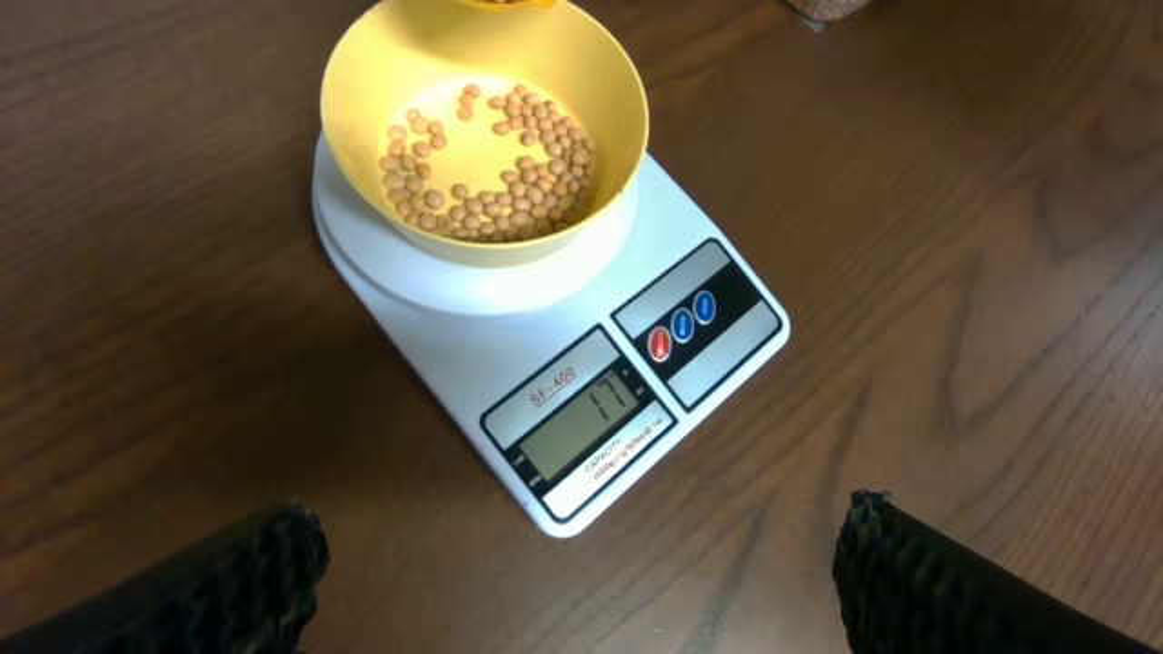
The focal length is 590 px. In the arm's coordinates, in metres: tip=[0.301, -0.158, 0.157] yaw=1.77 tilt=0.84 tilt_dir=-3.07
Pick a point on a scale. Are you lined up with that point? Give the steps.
Scale: pixel (729, 289)
Spot straight below the gripper: (528, 550)
Error right in the image ≈ 0.089 m
Error up in the image ≈ 0.117 m
Image right, in the arm's axes = (cos(yaw), sin(yaw)) = (cos(1.77), sin(1.77)) = (-0.198, 0.980)
Image up, in the arm's axes = (-sin(yaw), cos(yaw)) = (-0.980, -0.198)
Move = error right × image right + error up × image up = 0.089 × (-0.198, 0.980) + 0.117 × (-0.980, -0.198) = (-0.132, 0.064) m
Target = tip + move = (0.301, -0.158) + (-0.132, 0.064) = (0.169, -0.094) m
Distance to move = √((-0.132)² + 0.064²) = 0.147 m
Lined up (within 0.02 m)? 0.147 ≥ 0.02, so no
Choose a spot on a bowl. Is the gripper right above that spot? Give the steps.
Bowl: pixel (364, 73)
Spot straight below the gripper: (528, 550)
Error right in the image ≈ -0.076 m
Error up in the image ≈ 0.170 m
Image right, in the arm's axes = (cos(yaw), sin(yaw)) = (cos(1.77), sin(1.77)) = (-0.198, 0.980)
Image up, in the arm's axes = (-sin(yaw), cos(yaw)) = (-0.980, -0.198)
Move = error right × image right + error up × image up = -0.076 × (-0.198, 0.980) + 0.170 × (-0.980, -0.198) = (-0.152, -0.108) m
Target = tip + move = (0.301, -0.158) + (-0.152, -0.108) = (0.149, -0.266) m
Distance to move = √((-0.152)² + (-0.108)²) = 0.186 m
Lined up (within 0.02 m)? 0.186 ≥ 0.02, so no
